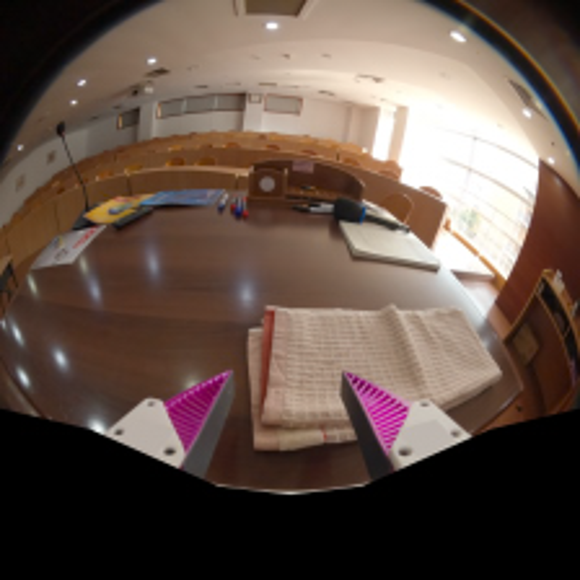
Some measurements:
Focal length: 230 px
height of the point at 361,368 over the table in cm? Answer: 1.6
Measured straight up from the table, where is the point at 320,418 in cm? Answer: 2.6
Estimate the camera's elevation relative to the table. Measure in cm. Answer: 22.6
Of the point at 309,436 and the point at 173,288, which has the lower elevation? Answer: point at 173,288
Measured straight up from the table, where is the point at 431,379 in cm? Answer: 2.0
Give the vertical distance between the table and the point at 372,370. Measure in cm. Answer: 1.6
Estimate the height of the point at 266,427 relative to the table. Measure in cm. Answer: 1.9
